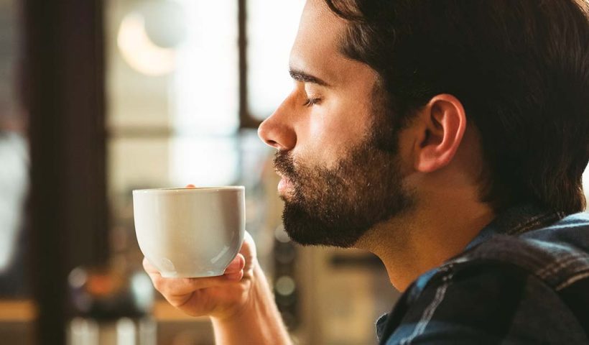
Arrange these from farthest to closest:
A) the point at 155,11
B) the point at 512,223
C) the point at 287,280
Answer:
the point at 155,11 → the point at 287,280 → the point at 512,223

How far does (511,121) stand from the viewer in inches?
39.6

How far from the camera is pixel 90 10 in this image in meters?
3.97

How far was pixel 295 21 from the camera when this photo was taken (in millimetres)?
4145

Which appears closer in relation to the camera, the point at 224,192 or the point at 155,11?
the point at 224,192

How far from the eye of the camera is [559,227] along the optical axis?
838 millimetres

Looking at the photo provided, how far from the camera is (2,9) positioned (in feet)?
13.1

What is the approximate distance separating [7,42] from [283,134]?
3.30 meters

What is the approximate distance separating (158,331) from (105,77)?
1364 millimetres

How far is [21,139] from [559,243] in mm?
3636

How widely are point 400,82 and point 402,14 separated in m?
0.09

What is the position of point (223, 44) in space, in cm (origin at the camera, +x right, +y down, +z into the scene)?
(-39, -69, 405)

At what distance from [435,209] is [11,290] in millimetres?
3480

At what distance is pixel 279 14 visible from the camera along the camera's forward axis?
408cm

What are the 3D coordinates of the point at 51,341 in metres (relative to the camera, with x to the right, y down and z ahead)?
(-1.29, 0.90, 4.00)

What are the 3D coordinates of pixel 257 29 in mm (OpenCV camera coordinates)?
(-200, -773, 4055)

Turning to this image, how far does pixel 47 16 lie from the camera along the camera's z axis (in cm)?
395

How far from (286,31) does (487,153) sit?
10.4 ft

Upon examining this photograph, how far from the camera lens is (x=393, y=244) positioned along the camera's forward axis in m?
1.06

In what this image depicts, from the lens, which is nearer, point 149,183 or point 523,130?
point 523,130

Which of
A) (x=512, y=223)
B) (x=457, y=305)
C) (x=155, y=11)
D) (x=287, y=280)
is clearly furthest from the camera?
(x=155, y=11)

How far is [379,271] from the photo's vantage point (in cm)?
407
